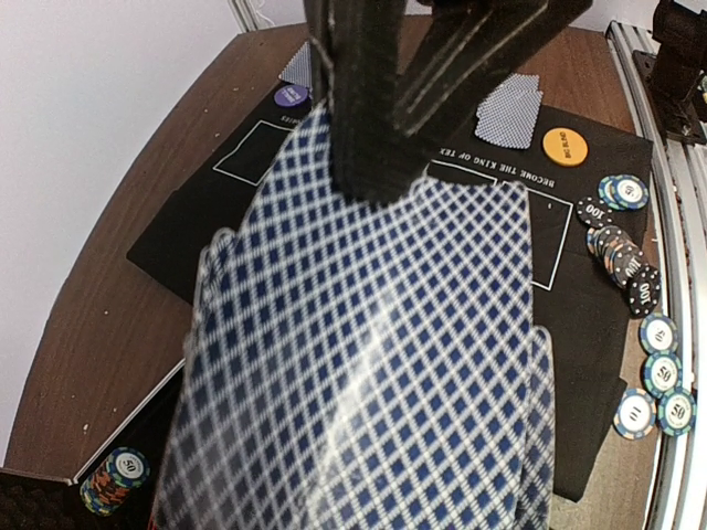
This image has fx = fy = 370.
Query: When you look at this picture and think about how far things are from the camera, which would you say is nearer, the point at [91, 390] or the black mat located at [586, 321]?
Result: The black mat located at [586, 321]
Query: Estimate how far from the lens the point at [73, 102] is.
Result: ~38.1cm
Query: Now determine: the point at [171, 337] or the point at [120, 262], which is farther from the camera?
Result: The point at [120, 262]
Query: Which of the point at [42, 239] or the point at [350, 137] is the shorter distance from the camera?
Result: The point at [350, 137]
